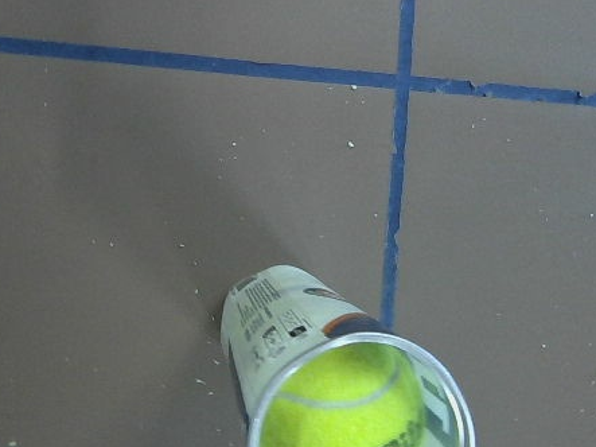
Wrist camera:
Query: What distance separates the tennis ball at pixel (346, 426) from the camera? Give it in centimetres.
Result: 23.7 centimetres
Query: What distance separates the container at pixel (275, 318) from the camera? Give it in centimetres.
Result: 26.4 centimetres
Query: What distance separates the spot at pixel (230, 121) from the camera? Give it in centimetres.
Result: 40.2 centimetres
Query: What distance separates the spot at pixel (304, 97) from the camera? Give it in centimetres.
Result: 40.9 centimetres
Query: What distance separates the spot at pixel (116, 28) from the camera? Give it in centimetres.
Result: 38.6 centimetres
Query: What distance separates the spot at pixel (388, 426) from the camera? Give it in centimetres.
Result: 23.9 centimetres
